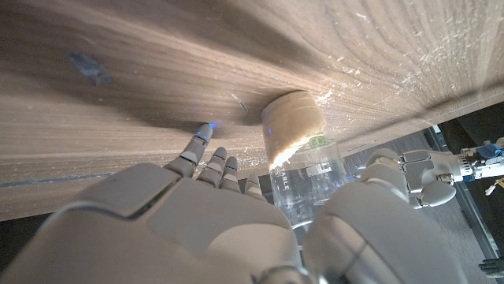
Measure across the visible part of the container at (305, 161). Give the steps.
Physical span ≈ 6.8 cm
Edges: (268, 166), (338, 149)
Span in the image = √((338 - 268)² + (166 - 149)²) = 72 px
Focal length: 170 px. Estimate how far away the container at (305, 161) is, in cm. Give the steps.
Distance = focal length × physical span / span in the image = 170 × 6.8 / 72 = 16.1 cm
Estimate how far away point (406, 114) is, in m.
0.42
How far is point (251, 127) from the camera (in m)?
0.23
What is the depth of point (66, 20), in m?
0.07
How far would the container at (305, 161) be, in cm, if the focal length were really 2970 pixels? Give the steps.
Distance = focal length × physical span / span in the image = 2970 × 6.8 / 72 = 280.5 cm
